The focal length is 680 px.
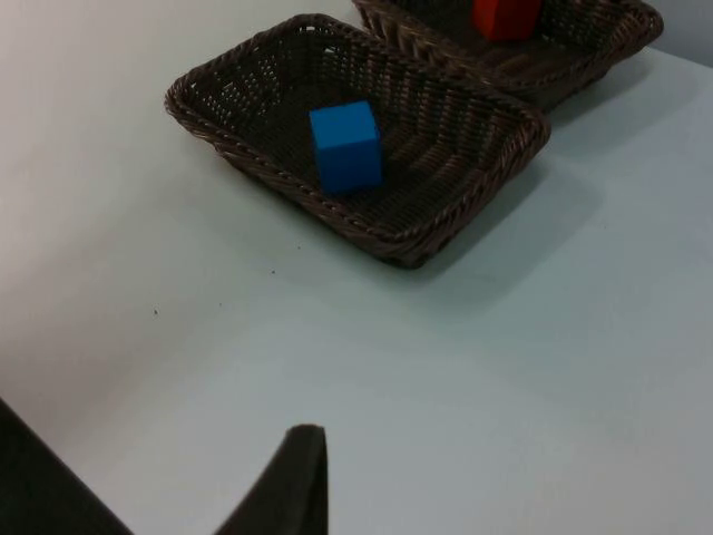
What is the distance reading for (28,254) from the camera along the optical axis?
21.78 inches

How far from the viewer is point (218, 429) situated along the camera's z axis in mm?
440

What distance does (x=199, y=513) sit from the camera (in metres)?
0.404

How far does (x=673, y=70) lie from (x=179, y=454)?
1.931ft

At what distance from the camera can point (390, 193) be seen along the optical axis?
561mm

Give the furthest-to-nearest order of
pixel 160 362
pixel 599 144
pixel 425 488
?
1. pixel 599 144
2. pixel 160 362
3. pixel 425 488

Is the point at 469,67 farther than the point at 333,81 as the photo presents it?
No

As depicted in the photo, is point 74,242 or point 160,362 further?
point 74,242

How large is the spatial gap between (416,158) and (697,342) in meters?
0.264

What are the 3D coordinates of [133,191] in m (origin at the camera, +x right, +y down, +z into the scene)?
(-0.195, -0.084, 0.599)

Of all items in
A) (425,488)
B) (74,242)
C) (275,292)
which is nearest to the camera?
(425,488)

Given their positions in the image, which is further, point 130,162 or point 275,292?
point 130,162

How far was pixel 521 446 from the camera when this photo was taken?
16.63 inches

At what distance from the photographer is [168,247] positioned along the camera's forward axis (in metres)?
0.551

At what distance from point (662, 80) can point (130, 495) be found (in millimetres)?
602

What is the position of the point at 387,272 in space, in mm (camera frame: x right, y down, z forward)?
(25, -11, 523)

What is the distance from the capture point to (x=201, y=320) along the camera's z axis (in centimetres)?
50.0

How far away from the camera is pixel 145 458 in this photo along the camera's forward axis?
42.9 cm

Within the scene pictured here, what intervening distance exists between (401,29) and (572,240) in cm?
26.0

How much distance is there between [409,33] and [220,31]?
25.4 centimetres

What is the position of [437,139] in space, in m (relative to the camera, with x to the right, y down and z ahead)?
(0.073, -0.130, 0.602)

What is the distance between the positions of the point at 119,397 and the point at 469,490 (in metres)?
0.238

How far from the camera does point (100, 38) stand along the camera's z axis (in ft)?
2.542
